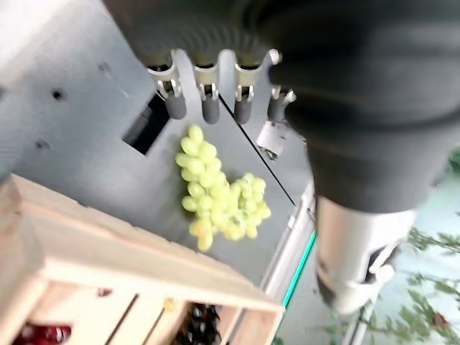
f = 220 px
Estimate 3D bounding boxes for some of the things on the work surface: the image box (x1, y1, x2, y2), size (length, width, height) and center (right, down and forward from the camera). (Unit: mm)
- green grape bunch: [175, 126, 271, 252]; [162, 151, 67]; [-2, 20, 348] mm

